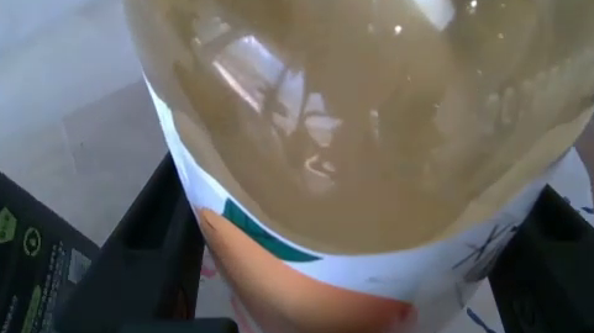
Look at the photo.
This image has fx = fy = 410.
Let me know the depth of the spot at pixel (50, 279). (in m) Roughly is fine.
0.12
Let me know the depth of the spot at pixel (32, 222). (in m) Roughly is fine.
0.11
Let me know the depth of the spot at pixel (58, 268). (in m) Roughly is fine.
0.13
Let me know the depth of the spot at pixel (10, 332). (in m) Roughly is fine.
0.11
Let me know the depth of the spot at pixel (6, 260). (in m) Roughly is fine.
0.10
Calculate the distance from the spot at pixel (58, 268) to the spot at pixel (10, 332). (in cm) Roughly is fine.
2
